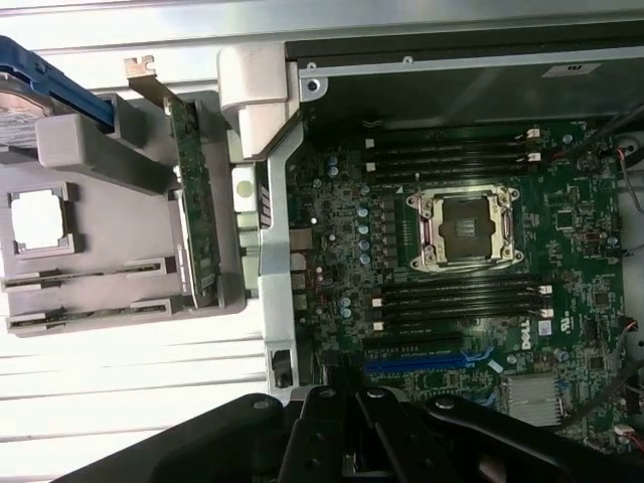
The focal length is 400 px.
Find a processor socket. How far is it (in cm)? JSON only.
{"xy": [466, 221], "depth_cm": 35.2}
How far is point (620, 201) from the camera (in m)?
0.358
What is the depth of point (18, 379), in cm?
37.2
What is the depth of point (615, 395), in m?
0.357
